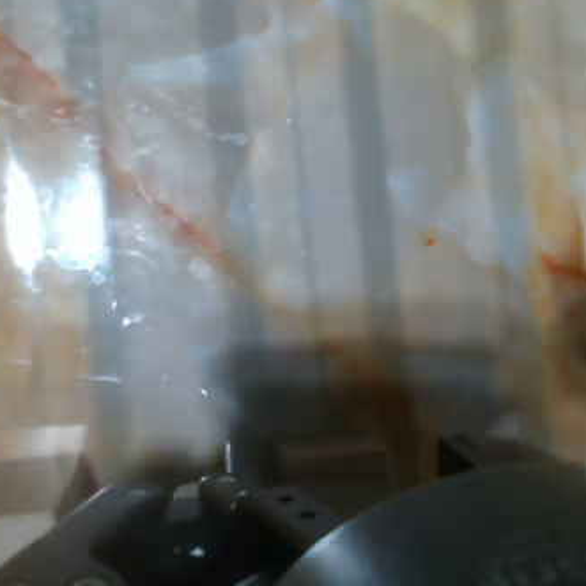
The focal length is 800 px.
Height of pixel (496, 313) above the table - 0.0 cm.
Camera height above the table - 25.6 cm.
